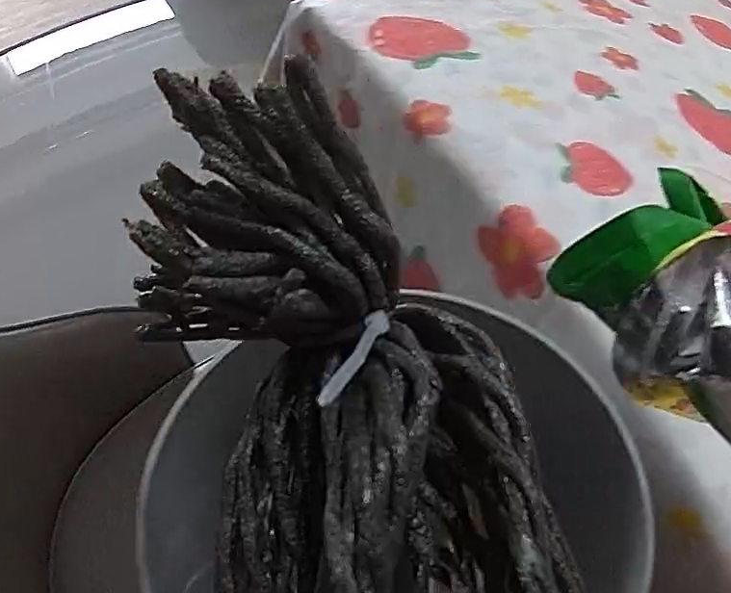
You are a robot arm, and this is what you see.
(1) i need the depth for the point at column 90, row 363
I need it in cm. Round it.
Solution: 46 cm
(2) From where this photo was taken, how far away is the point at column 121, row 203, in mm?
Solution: 1358 mm
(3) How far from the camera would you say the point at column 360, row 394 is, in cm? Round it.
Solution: 12 cm
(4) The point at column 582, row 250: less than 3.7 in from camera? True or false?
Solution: false
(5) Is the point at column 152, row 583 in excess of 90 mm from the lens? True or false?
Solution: true
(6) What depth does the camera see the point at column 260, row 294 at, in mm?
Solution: 118 mm
